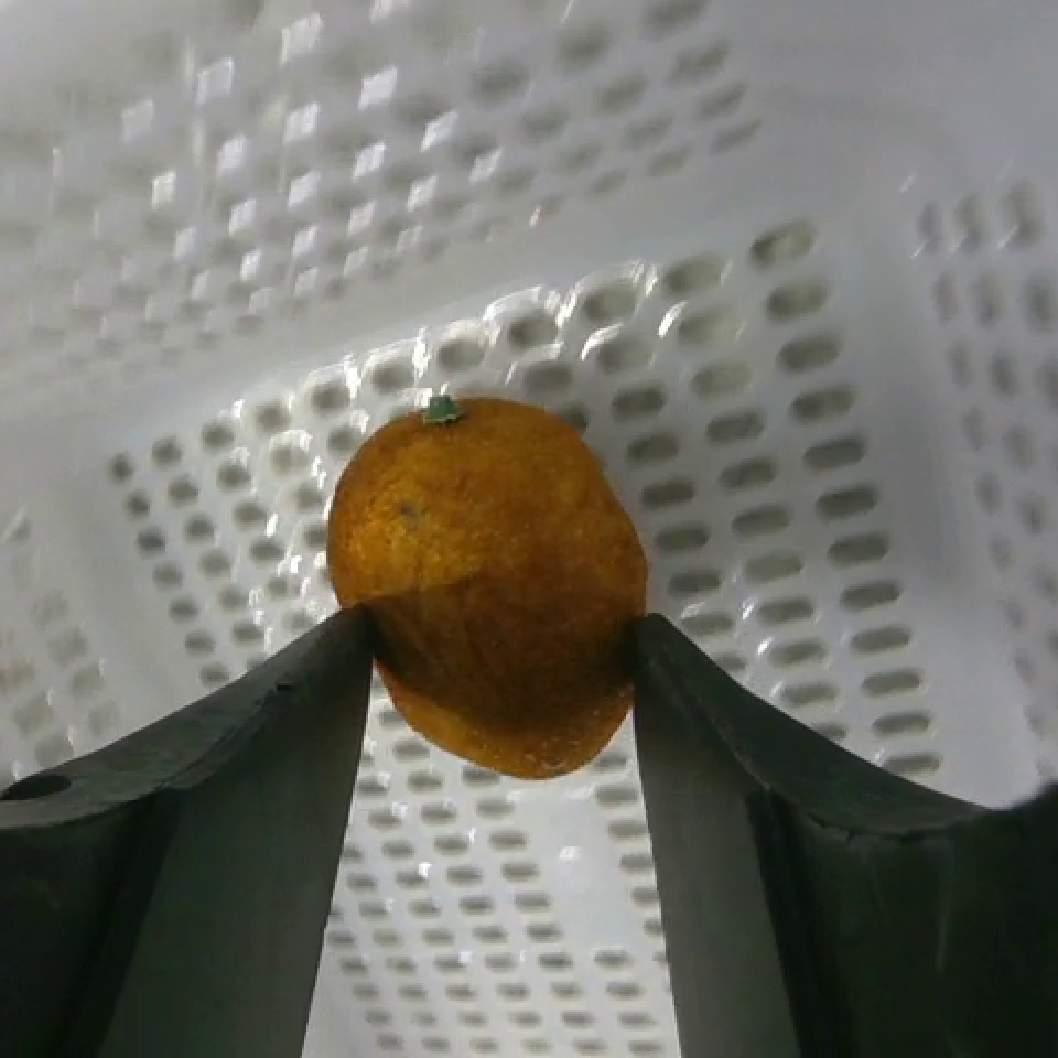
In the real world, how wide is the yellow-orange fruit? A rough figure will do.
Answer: 2 inches
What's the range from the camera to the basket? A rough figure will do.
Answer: 6 inches
